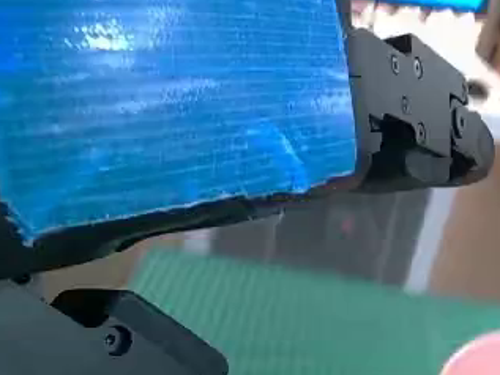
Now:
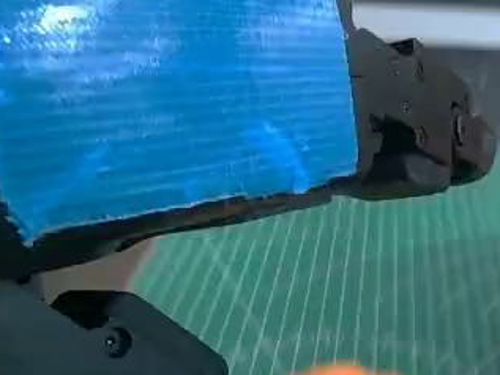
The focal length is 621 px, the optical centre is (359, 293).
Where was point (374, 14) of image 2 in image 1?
hidden
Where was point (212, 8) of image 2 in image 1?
on the gripper
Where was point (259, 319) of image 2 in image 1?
out of view
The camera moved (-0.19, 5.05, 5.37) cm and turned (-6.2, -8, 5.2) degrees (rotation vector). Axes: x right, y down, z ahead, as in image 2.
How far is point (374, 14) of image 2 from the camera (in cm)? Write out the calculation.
Match in image 1: hidden, so can't triangulate
Depth by eye: about 105.1 cm
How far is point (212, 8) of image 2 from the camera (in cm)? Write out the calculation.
Match in image 1: it moves with the camera, so can't triangulate
Depth by eye: about 6.6 cm
